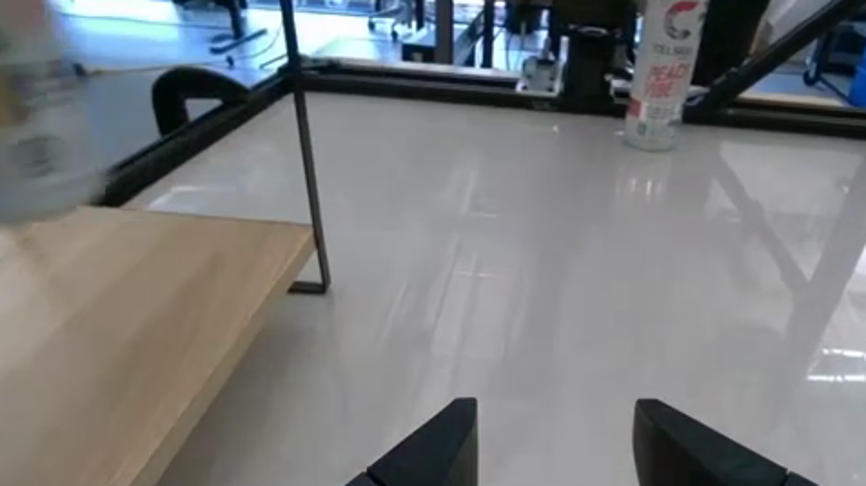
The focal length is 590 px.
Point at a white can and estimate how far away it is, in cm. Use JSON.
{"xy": [676, 38], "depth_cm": 56.6}
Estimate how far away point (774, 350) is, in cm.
36.2
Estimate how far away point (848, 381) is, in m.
0.34
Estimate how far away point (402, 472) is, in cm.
7.4
